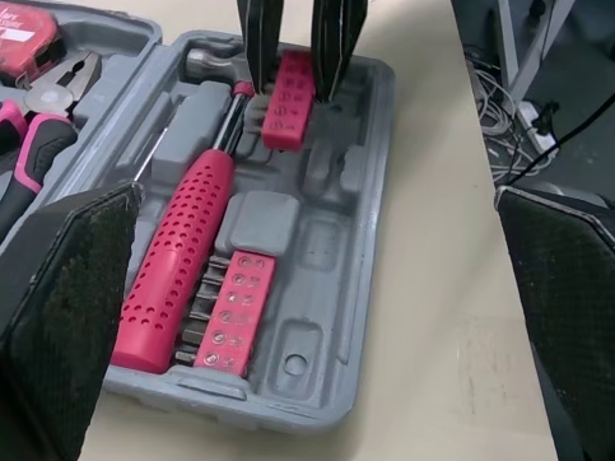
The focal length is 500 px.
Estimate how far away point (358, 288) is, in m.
0.174
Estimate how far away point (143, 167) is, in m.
0.214
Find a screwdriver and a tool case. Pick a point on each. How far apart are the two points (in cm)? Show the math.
Screwdriver: at (180, 246), depth: about 18.2 cm
Tool case: at (310, 338), depth: about 18.1 cm
Offset across the image: about 5.8 cm
Depth offset = 18.2 - 18.1 = 0.1 cm
Total distance = sqrt(offset across the image^2 + depth offset^2) = sqrt(5.8^2 + 0.1^2) = 5.8 cm
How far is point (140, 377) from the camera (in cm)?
15.1
